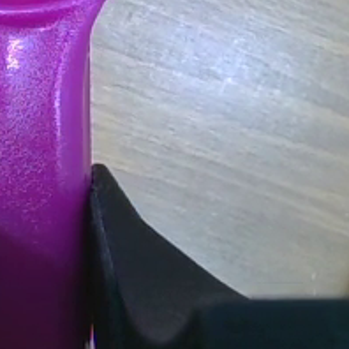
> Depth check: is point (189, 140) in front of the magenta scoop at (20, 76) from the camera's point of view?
Nope
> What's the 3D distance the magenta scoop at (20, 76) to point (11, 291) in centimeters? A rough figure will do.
4cm
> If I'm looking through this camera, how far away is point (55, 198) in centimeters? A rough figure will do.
12cm
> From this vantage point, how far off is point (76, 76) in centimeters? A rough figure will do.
12cm
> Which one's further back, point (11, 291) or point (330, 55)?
Point (330, 55)
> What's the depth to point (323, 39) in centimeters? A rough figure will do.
28cm
